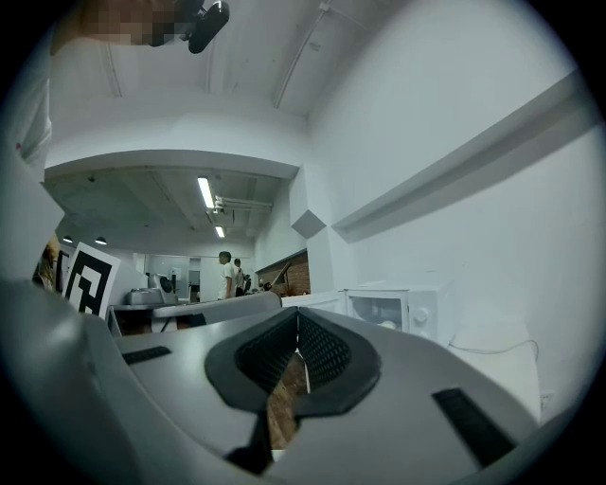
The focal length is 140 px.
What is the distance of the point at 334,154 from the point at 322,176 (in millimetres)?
238

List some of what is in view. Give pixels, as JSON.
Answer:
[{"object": "microwave", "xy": [398, 308]}]

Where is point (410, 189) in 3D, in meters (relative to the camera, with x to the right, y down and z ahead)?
(0.594, -0.272, 0.656)

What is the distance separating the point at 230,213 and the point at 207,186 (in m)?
1.461

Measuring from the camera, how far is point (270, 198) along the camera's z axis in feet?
11.657

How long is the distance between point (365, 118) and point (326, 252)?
3.443 ft

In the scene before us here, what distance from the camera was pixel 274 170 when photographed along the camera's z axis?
136.2cm

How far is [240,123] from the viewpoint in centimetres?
120.7

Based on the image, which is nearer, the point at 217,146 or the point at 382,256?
the point at 382,256

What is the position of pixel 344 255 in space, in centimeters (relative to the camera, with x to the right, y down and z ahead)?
(33.6, 13.1, 112.8)

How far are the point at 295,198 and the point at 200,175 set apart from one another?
84.97 inches

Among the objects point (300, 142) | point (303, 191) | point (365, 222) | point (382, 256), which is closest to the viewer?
point (382, 256)

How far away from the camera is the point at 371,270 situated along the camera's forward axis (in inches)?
37.28

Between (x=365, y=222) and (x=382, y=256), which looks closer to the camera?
(x=382, y=256)

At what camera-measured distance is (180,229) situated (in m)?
5.205

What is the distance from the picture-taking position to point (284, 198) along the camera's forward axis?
262.6 centimetres

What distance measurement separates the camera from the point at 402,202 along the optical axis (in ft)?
2.435

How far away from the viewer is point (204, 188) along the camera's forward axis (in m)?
2.511
